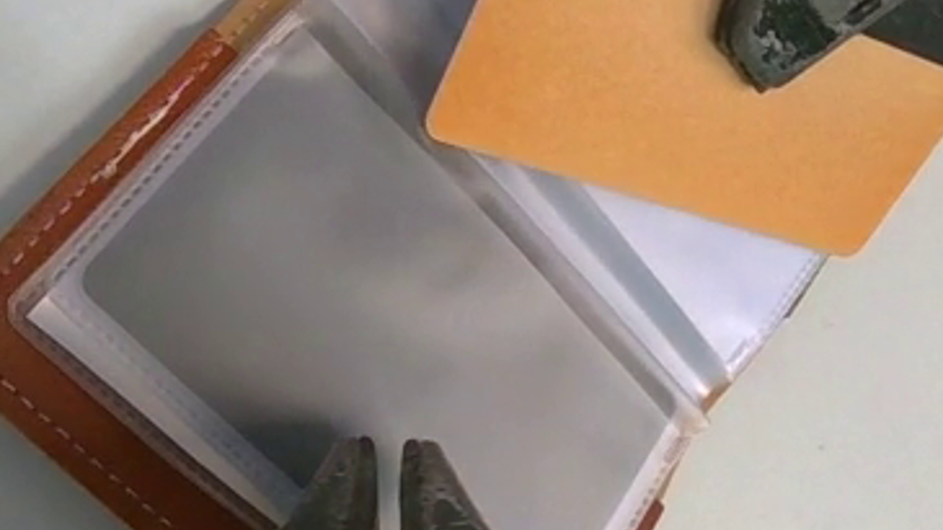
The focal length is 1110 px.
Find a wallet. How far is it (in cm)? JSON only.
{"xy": [290, 280], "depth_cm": 15.4}
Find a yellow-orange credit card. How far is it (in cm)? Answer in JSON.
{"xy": [595, 91], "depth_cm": 16.2}
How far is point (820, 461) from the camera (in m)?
0.21
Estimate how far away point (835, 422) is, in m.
0.22
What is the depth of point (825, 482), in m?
0.21
